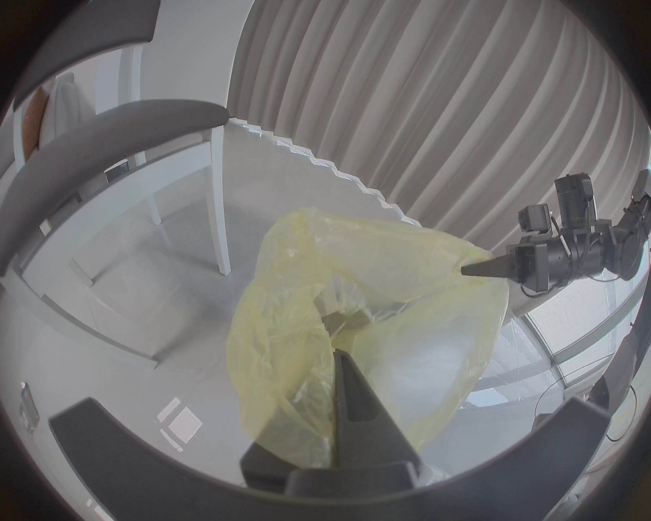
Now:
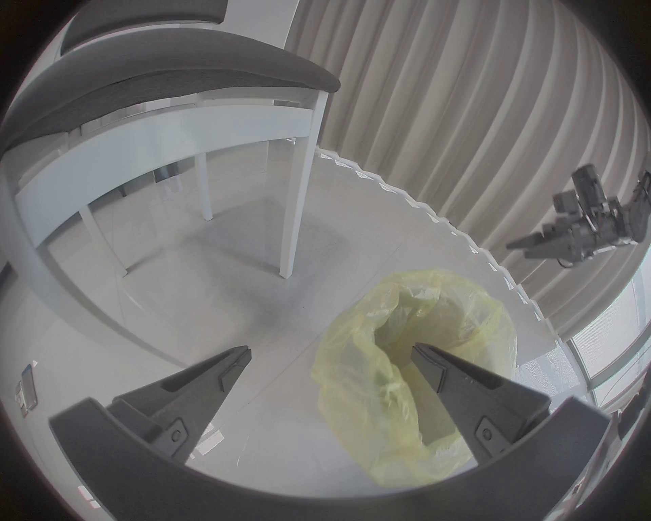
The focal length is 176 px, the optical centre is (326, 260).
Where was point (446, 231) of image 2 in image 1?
[394, 217]
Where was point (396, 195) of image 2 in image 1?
[349, 181]
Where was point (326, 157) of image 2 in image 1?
[282, 144]
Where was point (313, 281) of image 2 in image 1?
[250, 276]
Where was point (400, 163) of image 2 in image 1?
[351, 150]
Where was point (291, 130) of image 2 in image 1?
[190, 167]
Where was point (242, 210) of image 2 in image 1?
[189, 211]
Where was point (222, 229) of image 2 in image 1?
[171, 232]
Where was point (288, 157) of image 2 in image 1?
[240, 147]
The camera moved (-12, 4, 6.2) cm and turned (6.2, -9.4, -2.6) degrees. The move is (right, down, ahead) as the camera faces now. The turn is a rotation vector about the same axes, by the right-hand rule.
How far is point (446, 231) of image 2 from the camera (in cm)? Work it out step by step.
In image 1: (394, 217)
Lens distortion: too large to triangulate
Estimated depth ≈ 101.0 cm
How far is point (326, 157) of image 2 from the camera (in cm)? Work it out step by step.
In image 1: (282, 144)
Lens distortion: too large to triangulate
Estimated depth ≈ 135.5 cm
